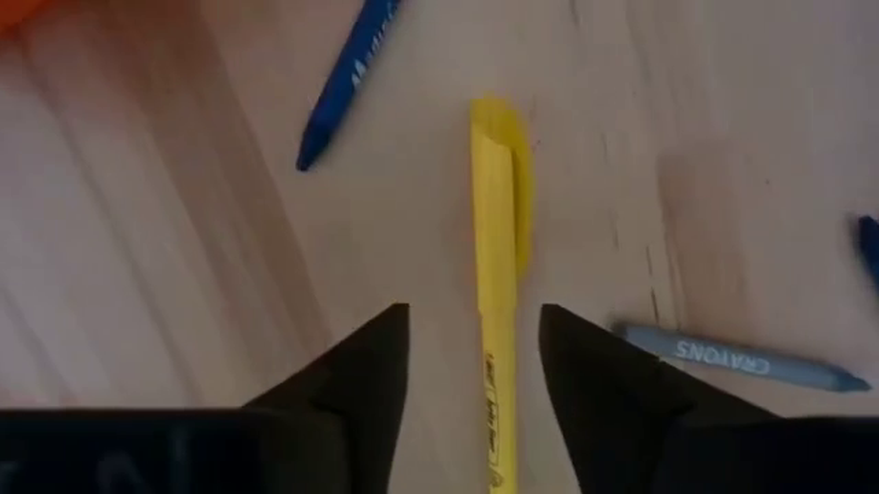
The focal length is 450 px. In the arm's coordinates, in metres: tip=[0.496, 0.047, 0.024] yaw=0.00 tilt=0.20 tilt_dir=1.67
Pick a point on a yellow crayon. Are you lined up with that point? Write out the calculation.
Yellow crayon: pixel (496, 287)
Spot straight below the gripper: (478, 304)
Gap right in the image ~ 0.005 m
Gap up in the image ~ 0.006 m
Image right, in the arm's axes = (cos(yaw), sin(yaw)) = (cos(0.00), sin(0.00)) = (1.000, 0.000)
Image up, in the arm's axes = (-sin(yaw), cos(yaw)) = (0.000, 1.000)
Move = gap right * image right + gap up * image up = 0.005 * (1.000, 0.000) + 0.006 * (0.000, 1.000) = (0.005, 0.006) m
Target = tip + move = (0.496, 0.047) + (0.005, 0.006) = (0.501, 0.053) m
Distance to move = sqrt(0.005**2 + 0.006**2) = 0.008 m
Lined up (within 0.02 m)? 0.008 < 0.02, so yes
